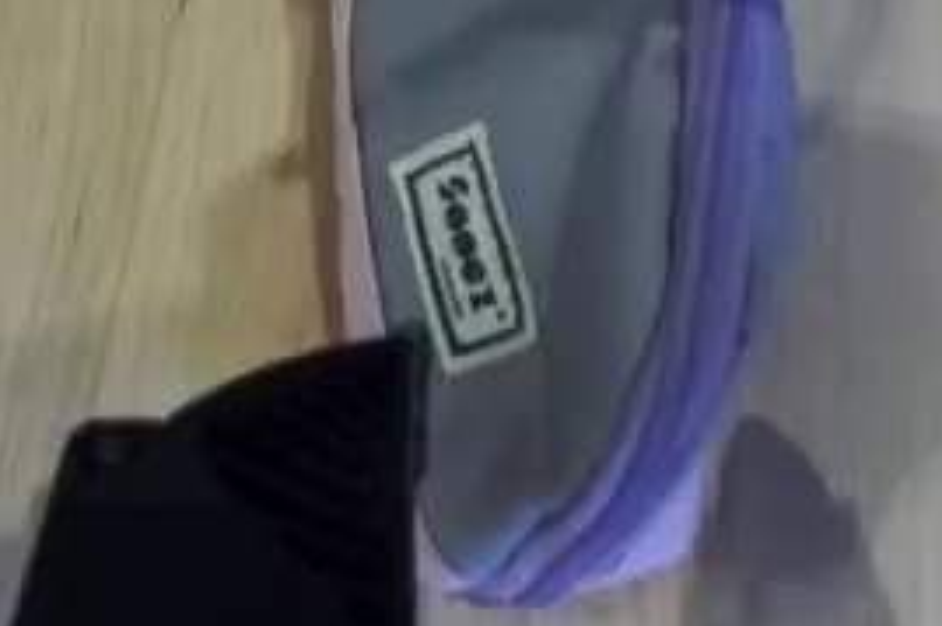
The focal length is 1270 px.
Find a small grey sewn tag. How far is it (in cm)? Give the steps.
Location: (478, 292)
Edges: (433, 142), (493, 358)
Size in the image = sqrt((493 - 433)**2 + (358 - 142)**2) = 224 px
True size ~ 4.1 cm
Distance = focal length * true size / size in the image = 1270 * 4.1 / 224 = 23.2 cm
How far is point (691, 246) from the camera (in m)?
0.204
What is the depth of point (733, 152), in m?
0.203
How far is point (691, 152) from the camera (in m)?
0.206
